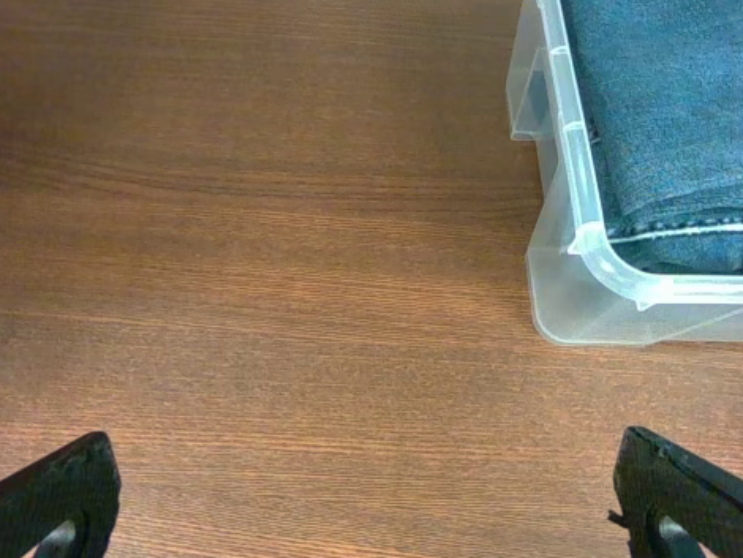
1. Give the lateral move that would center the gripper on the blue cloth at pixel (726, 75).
right: 7.5 in
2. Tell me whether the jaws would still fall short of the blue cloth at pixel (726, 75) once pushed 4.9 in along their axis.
yep
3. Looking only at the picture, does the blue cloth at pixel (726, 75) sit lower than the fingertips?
nope
